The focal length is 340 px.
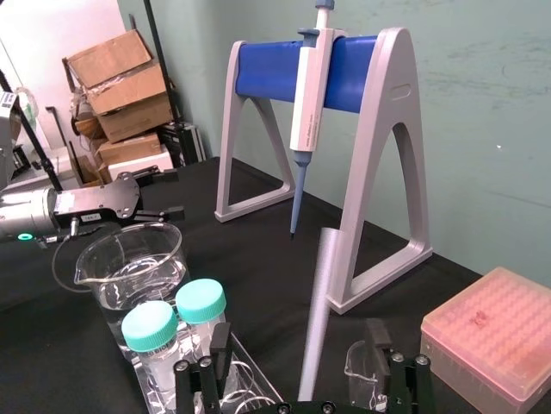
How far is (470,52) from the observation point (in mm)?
572

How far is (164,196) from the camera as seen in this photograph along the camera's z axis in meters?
0.70

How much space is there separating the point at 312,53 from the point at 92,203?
303 millimetres

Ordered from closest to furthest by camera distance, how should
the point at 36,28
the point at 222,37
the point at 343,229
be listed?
the point at 343,229 < the point at 222,37 < the point at 36,28

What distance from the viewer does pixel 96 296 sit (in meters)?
0.29

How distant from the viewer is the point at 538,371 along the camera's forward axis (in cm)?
23.5

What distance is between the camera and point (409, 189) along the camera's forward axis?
38.4cm

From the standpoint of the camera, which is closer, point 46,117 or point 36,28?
point 36,28

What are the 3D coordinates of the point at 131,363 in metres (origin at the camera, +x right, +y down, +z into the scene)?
(-0.148, 0.152, 0.338)

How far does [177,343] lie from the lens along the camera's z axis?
231 mm

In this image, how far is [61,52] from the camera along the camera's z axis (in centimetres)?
207.1

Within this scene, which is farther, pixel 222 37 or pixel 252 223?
pixel 222 37

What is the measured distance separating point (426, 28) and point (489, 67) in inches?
5.48

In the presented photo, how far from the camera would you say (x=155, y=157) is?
1.70m

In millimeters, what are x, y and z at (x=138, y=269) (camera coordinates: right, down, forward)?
(-143, 58, 343)

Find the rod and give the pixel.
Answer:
[318,311]

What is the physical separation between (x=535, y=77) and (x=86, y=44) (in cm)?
243.2

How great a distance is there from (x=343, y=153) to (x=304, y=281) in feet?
1.86
